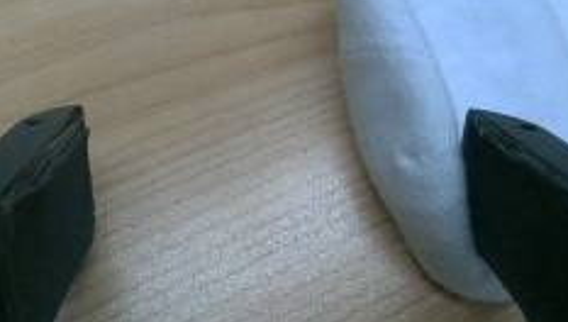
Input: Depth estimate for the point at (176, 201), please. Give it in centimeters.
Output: 10.4 cm
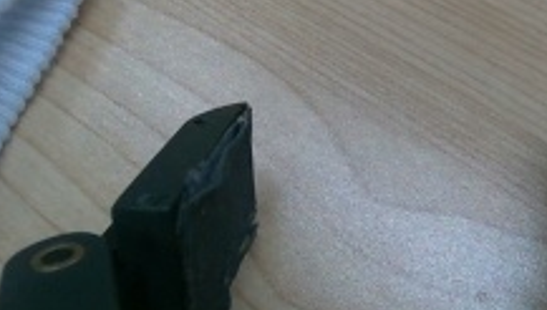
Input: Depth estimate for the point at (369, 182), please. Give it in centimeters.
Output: 10.9 cm
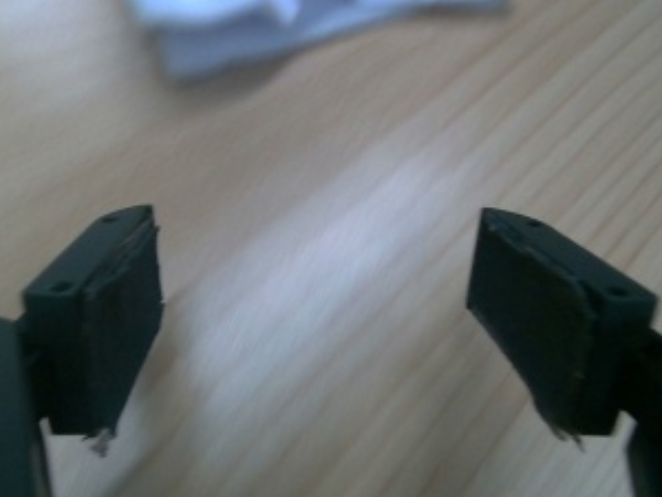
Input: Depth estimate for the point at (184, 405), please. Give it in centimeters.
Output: 10.6 cm
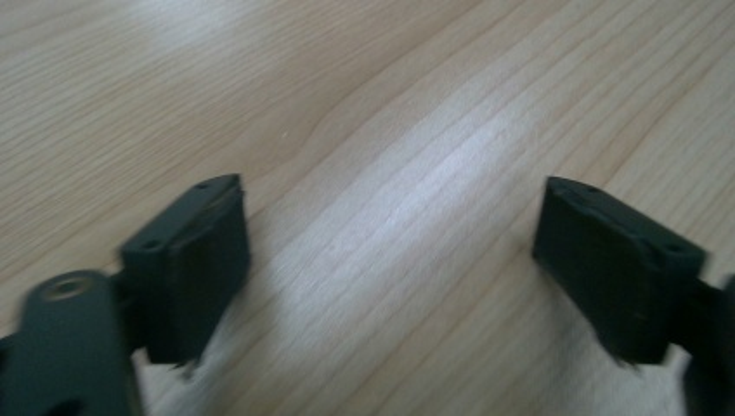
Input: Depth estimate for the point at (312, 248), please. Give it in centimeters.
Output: 10.2 cm
